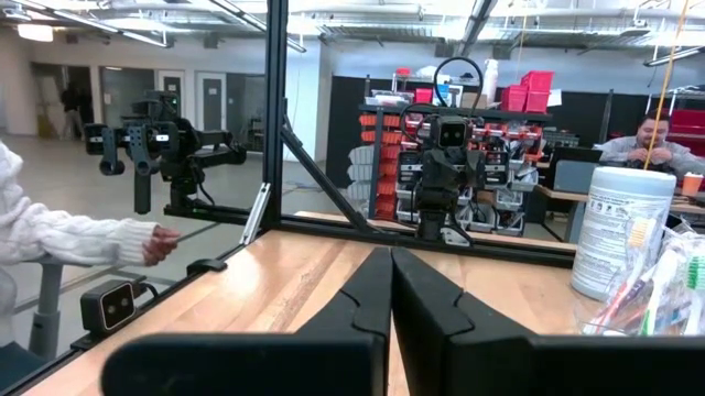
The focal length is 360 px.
Between the point at column 199, row 20 and the point at column 424, row 342, the lens is nearest to the point at column 424, row 342.
The z-distance from the camera to the point at column 119, row 310 is 40.7 cm.
The vector from the point at column 119, row 310 to the point at column 199, row 20 has a length of 545.3 cm.
Seen from the camera, the point at column 421, row 360 lies at a depth of 7.3 cm.
